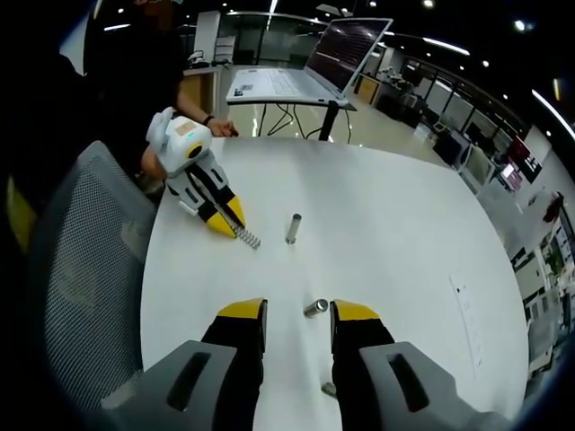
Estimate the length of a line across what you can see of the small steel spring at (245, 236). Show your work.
Real size ≈ 4.7 cm
Edges: (235, 228), (259, 246)
Apparent size = √((259 − 235)² + (246 − 228)²) = 30 px
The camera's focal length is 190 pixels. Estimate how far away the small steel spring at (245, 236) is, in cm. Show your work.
Distance from the camera = focal length × real size / apparent size = 190 × 4.7 / 30 = 29.8 cm
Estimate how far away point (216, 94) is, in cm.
164.3
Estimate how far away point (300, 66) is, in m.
3.952
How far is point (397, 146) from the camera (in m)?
2.664
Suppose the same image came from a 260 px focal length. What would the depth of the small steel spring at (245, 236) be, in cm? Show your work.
Distance from the camera = focal length × real size / apparent size = 260 × 4.7 / 30 = 40.7 cm
